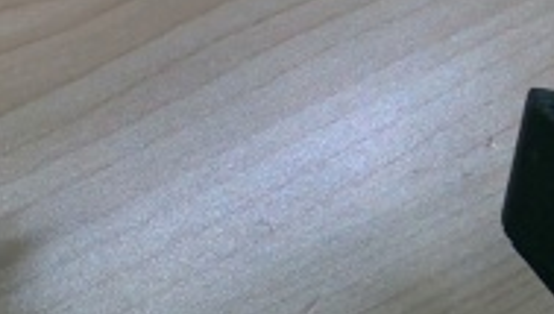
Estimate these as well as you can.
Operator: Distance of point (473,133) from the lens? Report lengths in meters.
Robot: In this image, the depth of point (473,133) is roughly 0.136 meters.
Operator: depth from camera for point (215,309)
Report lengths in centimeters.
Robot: The depth of point (215,309) is 11.1 centimeters.
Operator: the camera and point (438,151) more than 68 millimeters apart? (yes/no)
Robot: yes
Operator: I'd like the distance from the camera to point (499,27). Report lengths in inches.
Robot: From where the picture was taken, point (499,27) is about 5.9 inches away.
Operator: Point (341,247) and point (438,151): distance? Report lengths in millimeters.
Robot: The distance from point (341,247) to point (438,151) is 30 millimeters.
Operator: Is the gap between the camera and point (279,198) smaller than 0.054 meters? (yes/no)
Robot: no
